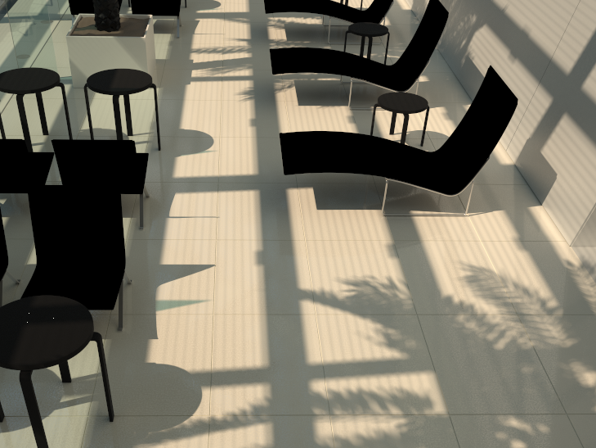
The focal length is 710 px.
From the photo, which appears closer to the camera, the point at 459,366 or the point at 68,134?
the point at 459,366

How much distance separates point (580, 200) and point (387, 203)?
1780 mm

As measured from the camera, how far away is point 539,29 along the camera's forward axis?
853 cm

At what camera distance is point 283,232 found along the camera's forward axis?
680 cm

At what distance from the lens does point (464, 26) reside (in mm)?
10786

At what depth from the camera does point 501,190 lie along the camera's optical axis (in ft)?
25.4

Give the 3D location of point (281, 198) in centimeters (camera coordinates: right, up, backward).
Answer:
(-17, 25, -736)

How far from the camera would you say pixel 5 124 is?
8.62 m

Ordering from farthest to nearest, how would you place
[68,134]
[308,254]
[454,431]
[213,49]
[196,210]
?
[213,49] → [68,134] → [196,210] → [308,254] → [454,431]

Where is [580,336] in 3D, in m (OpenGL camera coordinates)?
(2.21, -0.88, -5.65)

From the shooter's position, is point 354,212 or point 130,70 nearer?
point 354,212

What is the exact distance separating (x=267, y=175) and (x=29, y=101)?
354 cm

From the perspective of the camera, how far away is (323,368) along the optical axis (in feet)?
16.9

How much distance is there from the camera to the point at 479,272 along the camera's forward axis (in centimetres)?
637

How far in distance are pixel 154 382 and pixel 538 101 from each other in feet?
17.6

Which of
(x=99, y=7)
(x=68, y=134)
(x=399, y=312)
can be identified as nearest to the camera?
(x=399, y=312)

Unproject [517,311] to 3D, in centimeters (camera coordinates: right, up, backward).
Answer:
(179, -72, -589)

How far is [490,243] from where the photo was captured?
6.80 metres

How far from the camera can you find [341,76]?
10.2 m

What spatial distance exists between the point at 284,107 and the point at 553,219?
3745 mm

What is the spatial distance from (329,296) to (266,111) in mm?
3951

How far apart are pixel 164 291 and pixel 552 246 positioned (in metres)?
3.59

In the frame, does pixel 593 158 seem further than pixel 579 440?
Yes
